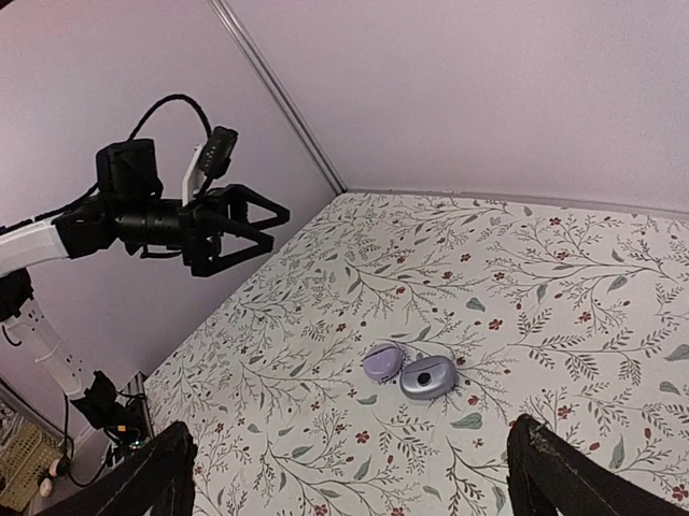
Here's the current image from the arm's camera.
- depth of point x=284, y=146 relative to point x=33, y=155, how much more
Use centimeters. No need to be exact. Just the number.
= 35
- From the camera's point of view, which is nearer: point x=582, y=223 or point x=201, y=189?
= point x=201, y=189
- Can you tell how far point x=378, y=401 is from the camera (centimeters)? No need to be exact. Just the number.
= 41
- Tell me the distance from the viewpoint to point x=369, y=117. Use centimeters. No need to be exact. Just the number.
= 72
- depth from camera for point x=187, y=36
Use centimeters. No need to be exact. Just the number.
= 73
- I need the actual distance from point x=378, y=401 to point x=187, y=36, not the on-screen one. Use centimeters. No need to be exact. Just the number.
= 89
